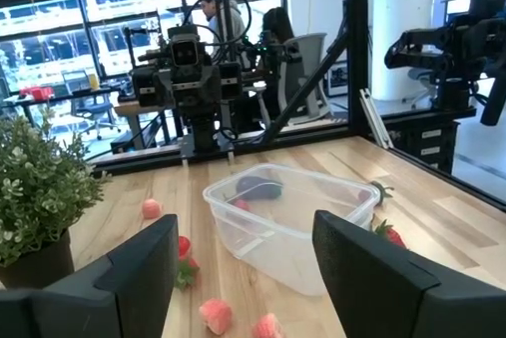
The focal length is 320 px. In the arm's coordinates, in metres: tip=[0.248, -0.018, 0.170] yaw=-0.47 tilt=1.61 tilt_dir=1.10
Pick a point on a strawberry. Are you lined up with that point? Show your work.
Strawberry: at (216, 312)
Spot straight below the gripper: below the image
Error right in the image ≈ -0.030 m
Error up in the image ≈ 0.142 m
Image right, in the arm's axes = (cos(yaw), sin(yaw)) = (cos(-0.47), sin(-0.47)) = (0.892, -0.453)
Image up, in the arm's axes = (-sin(yaw), cos(yaw)) = (0.453, 0.892)
Move = error right × image right + error up × image up = -0.030 × (0.892, -0.453) + 0.142 × (0.453, 0.892) = (0.038, 0.140) m
Goal = tip + move = (0.248, -0.018) + (0.038, 0.140) = (0.286, 0.122) m
Length of the move = √(0.038² + 0.140²) = 0.145 m
Lined up (within 0.02 m)? 0.145 ≥ 0.02, so no
